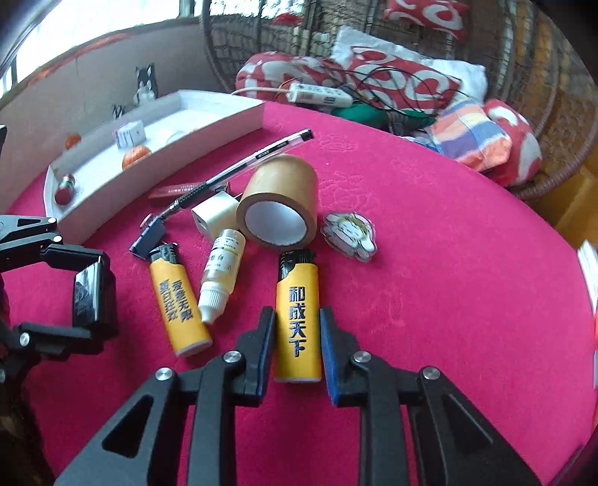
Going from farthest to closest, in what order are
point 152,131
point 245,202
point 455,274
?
point 152,131 > point 455,274 > point 245,202

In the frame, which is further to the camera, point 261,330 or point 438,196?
point 438,196

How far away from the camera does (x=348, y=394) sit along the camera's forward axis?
64mm

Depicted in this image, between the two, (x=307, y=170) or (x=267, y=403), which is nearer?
(x=267, y=403)

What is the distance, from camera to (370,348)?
111 mm

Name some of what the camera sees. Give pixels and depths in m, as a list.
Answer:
- white power strip [321,94]: 0.342 m

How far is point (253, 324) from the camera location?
0.12 meters

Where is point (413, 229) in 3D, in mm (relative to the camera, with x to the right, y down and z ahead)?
(93, -17, 167)

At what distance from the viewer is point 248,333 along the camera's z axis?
92 mm

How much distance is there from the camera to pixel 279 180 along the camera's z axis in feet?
0.38

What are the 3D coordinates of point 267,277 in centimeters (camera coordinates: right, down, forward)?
(-1.8, 1.6, 13.5)

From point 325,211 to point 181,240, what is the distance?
10.8cm

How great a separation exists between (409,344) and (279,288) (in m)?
0.08

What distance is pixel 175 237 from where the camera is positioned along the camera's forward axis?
0.480 feet

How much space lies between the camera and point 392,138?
0.28 m

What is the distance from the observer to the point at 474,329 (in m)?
0.12

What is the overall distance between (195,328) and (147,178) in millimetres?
155

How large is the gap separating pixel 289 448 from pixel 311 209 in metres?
0.12
